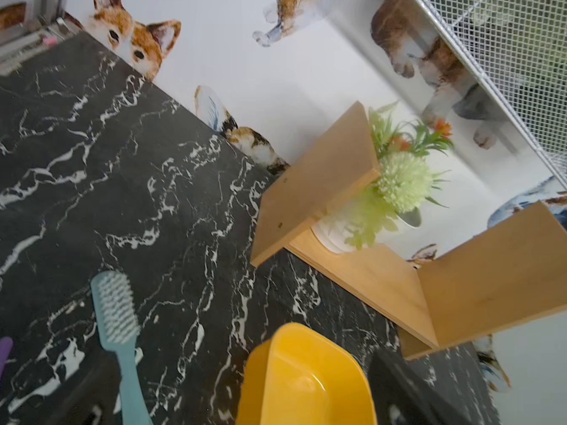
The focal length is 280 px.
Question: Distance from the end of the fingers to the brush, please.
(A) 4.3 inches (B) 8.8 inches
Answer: B

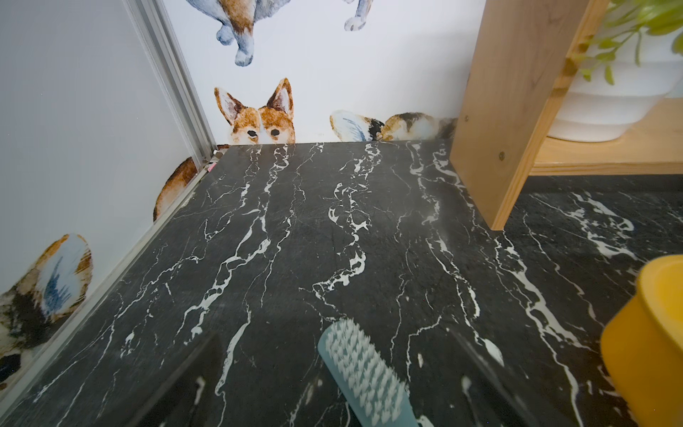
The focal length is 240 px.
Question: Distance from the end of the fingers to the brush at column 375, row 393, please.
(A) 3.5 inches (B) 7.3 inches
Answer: A

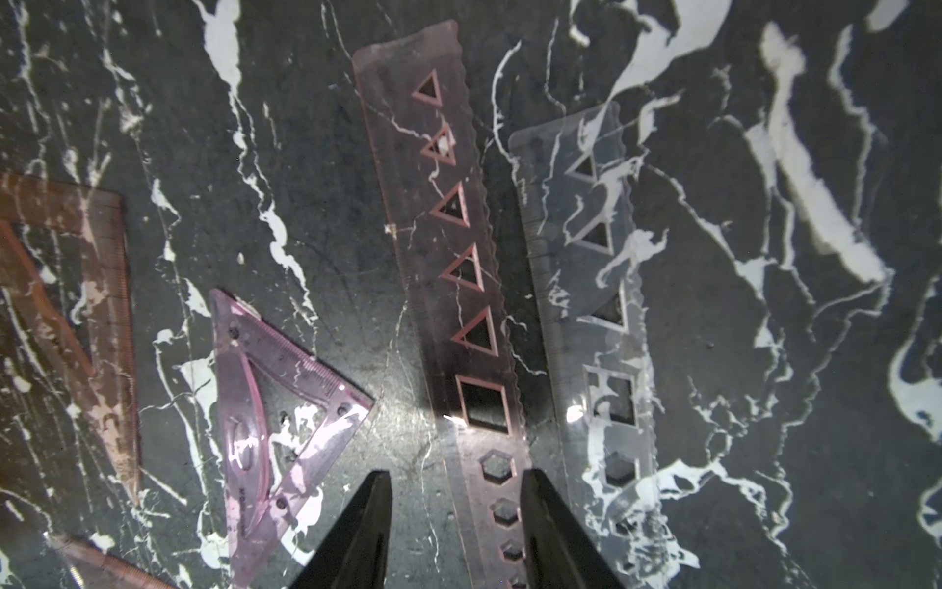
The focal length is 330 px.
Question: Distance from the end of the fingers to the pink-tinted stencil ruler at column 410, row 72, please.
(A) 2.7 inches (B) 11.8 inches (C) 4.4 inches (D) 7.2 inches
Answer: C

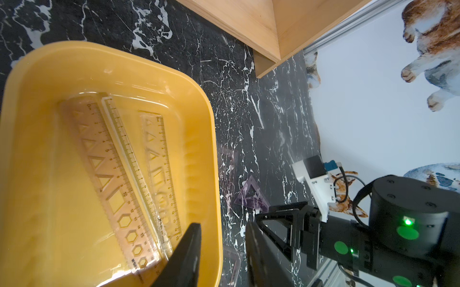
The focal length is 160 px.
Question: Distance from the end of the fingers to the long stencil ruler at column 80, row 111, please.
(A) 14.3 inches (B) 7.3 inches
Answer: B

